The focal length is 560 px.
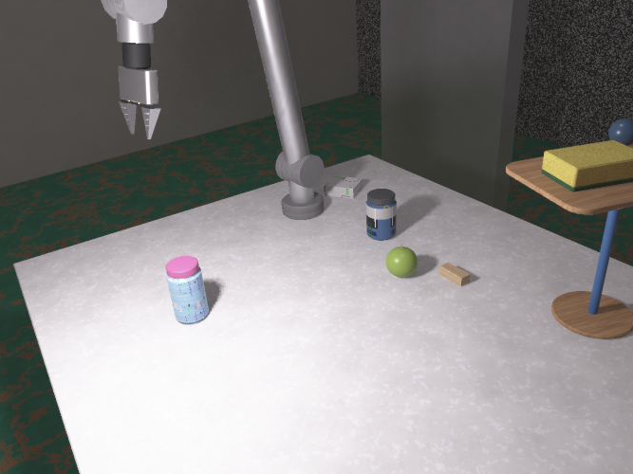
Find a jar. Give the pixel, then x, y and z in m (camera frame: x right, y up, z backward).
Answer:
(381,214), at (0.135, 0.047, -1.177)

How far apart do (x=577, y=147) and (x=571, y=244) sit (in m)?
0.40

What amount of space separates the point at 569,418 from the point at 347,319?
372 millimetres

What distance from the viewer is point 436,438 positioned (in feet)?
2.44

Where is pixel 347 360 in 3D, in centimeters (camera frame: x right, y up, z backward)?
(4.9, -19.6, -88.6)

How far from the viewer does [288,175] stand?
50.84 inches

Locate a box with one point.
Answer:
(344,187)

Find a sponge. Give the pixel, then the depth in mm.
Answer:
[595, 165], 752 mm

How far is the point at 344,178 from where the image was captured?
1.45m

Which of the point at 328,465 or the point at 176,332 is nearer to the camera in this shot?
the point at 328,465

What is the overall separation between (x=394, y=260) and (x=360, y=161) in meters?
0.63

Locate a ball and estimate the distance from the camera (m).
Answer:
(624, 131), 0.870 m

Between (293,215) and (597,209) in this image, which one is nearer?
(597,209)

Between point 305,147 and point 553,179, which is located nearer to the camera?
point 553,179

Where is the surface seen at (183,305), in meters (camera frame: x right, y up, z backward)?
(-0.231, -0.120, -0.968)

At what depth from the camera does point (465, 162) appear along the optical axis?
271.3cm

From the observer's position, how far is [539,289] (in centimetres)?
102.2

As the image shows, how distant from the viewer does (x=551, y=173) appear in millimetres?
799

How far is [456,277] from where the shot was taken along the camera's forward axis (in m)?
1.05

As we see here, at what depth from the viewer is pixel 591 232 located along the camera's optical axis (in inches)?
104.77

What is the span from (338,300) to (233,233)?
36.4 cm
